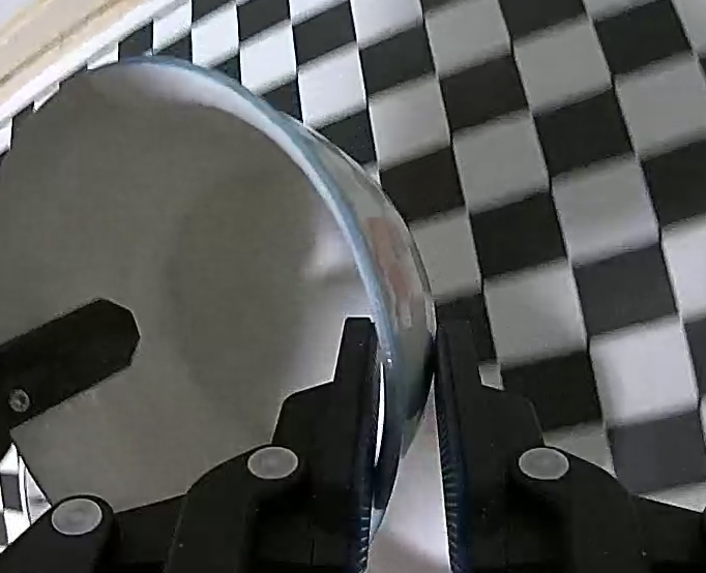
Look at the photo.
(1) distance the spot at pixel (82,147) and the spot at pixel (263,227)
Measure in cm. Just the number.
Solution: 5.1
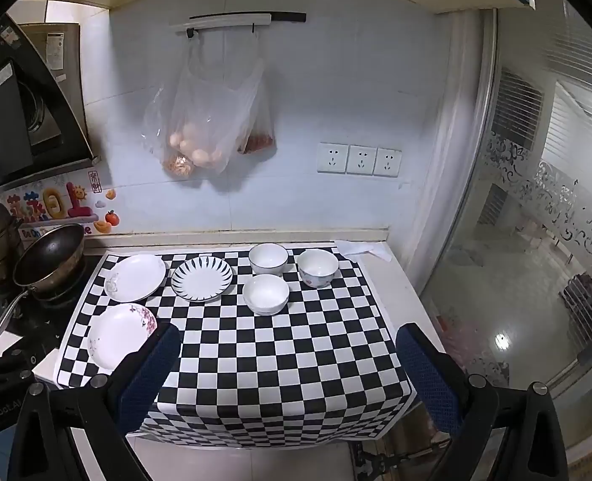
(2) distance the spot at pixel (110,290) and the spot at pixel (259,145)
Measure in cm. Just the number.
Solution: 59.9
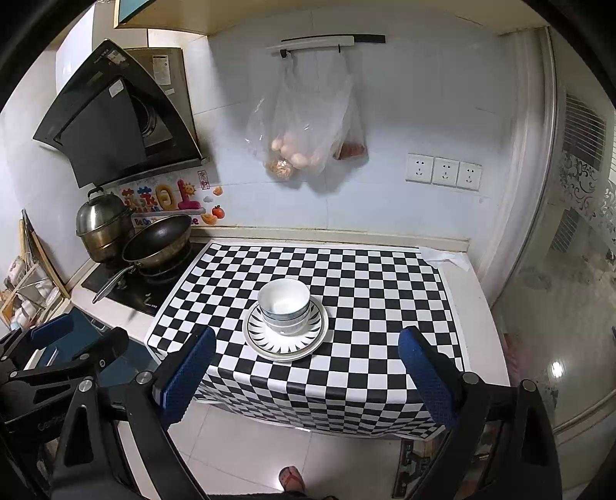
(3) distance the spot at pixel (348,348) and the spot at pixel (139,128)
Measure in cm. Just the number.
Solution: 82.6
